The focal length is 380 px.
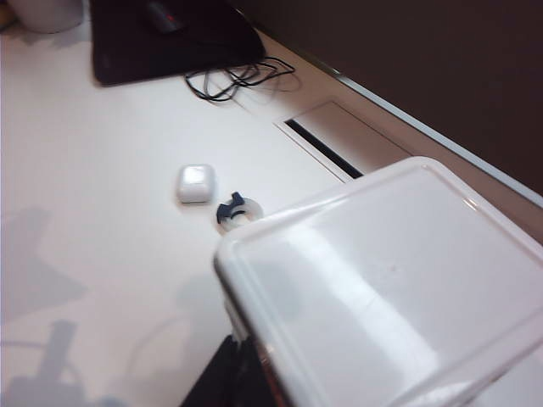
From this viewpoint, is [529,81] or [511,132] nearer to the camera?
[529,81]

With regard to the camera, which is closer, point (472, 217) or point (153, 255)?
point (472, 217)

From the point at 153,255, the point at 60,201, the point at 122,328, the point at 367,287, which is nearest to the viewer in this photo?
the point at 367,287

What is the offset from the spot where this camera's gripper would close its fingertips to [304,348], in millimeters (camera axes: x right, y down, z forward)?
(22, 32, 86)

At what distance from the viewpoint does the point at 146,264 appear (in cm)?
40.3

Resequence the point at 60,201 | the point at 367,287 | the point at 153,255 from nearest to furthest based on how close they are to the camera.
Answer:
the point at 367,287 < the point at 153,255 < the point at 60,201

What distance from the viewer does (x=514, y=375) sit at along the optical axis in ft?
1.070

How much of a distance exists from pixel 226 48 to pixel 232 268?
0.557 meters

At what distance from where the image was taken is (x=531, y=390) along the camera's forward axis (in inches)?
12.53

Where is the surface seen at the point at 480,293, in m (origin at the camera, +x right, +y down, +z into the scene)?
(0.105, 0.047, 0.200)

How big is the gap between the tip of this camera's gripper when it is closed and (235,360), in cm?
0.2

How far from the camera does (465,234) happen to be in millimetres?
226

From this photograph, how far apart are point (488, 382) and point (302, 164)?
1.188 ft

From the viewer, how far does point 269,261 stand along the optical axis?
0.699ft

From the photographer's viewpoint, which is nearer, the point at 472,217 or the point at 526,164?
the point at 472,217

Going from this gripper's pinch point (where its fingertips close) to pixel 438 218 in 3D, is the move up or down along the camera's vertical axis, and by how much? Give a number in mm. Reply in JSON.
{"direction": "up", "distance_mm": 27}

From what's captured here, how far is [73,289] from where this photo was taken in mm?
384

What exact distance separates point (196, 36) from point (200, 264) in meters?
0.474

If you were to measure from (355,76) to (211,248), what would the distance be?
360 mm

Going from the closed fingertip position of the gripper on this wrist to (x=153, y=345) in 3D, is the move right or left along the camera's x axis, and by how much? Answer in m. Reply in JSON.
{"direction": "left", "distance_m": 0.100}

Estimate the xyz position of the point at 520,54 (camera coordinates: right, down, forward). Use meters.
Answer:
(0.237, -0.144, 0.376)

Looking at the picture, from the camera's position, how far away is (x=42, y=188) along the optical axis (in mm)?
478

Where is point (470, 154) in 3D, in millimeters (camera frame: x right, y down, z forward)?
(258, -63, 515)

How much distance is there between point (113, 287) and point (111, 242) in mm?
58

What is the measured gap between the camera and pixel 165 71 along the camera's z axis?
0.645 meters

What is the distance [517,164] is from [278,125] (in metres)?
0.306

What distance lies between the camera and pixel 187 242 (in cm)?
42.2
